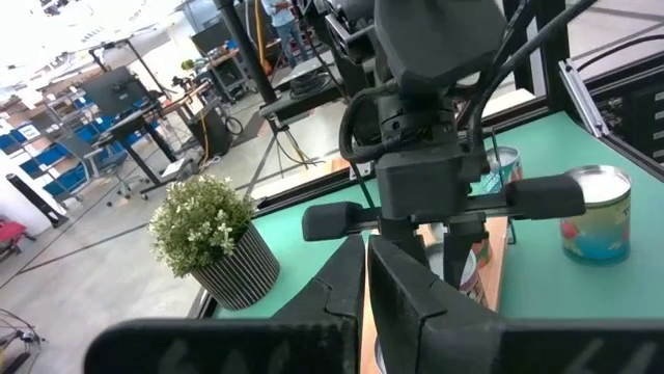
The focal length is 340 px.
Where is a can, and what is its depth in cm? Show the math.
Location: (593, 232)
Edges: (595, 165), (595, 263)
Size in pixels = 263 − 165 = 98 px
Physical size ≈ 11.2 cm
Distance = focal length × physical size / size in pixels = 340 × 11.2 / 98 = 38.9 cm
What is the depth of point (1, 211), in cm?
452.6
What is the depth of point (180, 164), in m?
4.323
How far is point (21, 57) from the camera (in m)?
4.294
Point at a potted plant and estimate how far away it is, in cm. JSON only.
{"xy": [211, 245], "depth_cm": 51.3}
